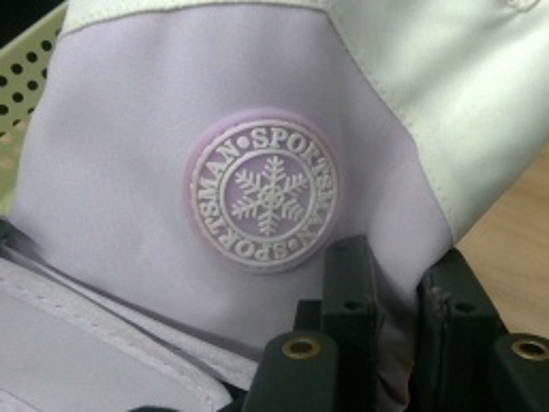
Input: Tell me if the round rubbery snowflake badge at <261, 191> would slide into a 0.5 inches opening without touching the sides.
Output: nope
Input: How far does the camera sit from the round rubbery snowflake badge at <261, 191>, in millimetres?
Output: The camera is 90 millimetres from the round rubbery snowflake badge at <261, 191>.
